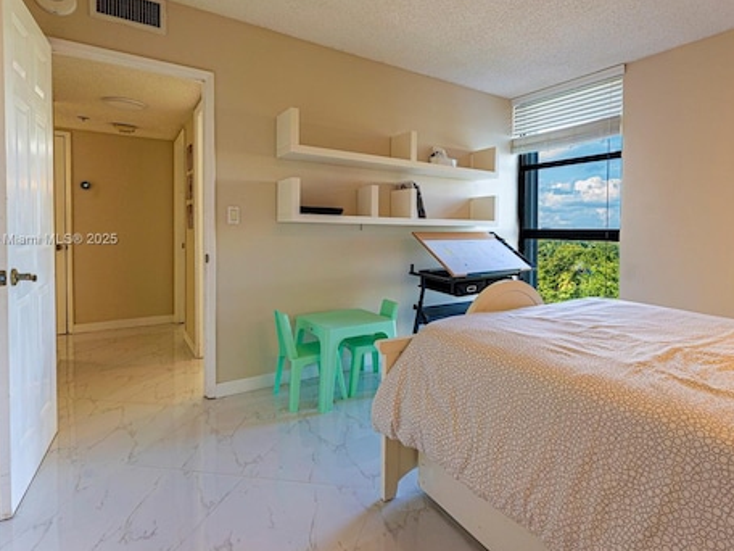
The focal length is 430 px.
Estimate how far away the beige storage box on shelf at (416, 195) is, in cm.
345.7
